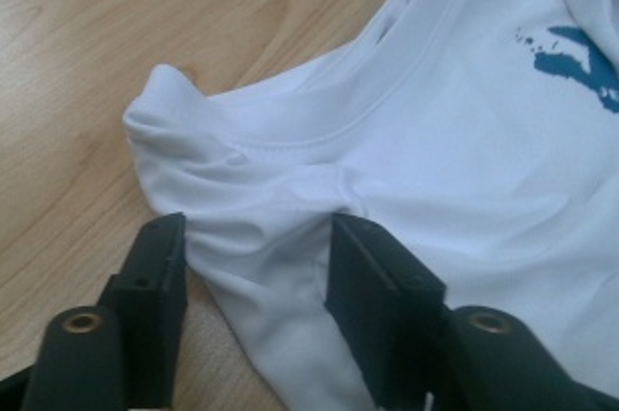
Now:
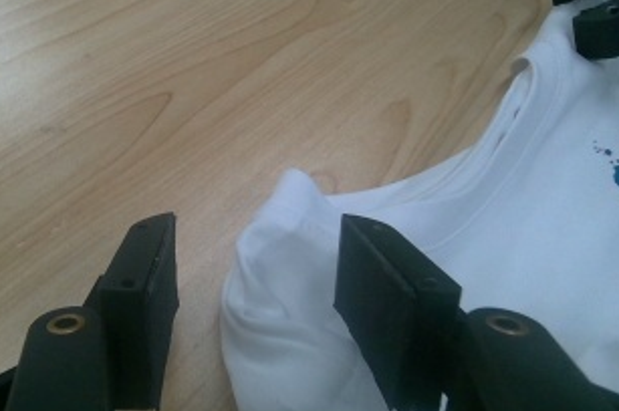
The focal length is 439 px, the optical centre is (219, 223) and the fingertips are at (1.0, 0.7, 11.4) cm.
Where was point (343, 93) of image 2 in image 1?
out of view
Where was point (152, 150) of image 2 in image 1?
[14, 57]
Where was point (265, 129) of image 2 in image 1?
[131, 33]
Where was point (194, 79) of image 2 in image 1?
out of view
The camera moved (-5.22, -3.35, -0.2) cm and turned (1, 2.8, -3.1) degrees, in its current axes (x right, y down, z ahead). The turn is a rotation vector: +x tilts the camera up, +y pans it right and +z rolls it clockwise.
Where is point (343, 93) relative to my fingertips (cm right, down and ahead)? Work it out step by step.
In image 1: out of view, so can't triangulate
Depth ≈ 17.0 cm
Right of the camera = (x - centre x) · depth / focal length = (343 - 219) · 17.0 / 439 = 4.8 cm
Down from the camera = (y - centre y) · depth / focal length = (93 - 223) · 17.0 / 439 = -5.0 cm
From the fingertips = (right, down, depth) - fingertips = (4.8, -5.0, 17.0) - (1.0, 0.7, 11.4) = (3.8, -5.7, 5.6) cm
If I closed now, would that point be between the fingertips? no
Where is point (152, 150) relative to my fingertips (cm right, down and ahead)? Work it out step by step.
In image 1: (14, 57)
Lens distortion: small
With the camera's turn undone = (14, 57) rotated by (-1, -2.8, 3.1) degrees = (-2, 50)
Disparity in x = -2 - 152 = -154 px
Pixels from centre = -2 - 219 = -221 px
Depth = (focal length · move right - pixels from centre · move ahead) / disparity = (439 · (-5.22) - (-221) · (-0.2)) / (-154) = (-2291.58 - 44.2) / (-154) = -2335.78 / (-154) = 15.2 cm
Right of the camera = (x - centre x) · depth / focal length = (152 - 219) · 15.2 / 439 = -2.3 cm
Down from the camera = (y - centre y) · depth / focal length = (150 - 223) · 15.2 / 439 = -2.5 cm
From the fingertips = (right, down, depth) - fingertips = (-2.3, -2.5, 15.2) - (1.0, 0.7, 11.4) = (-3.3, -3.2, 3.8) cm
If I closed now, would that point be between the fingertips? no
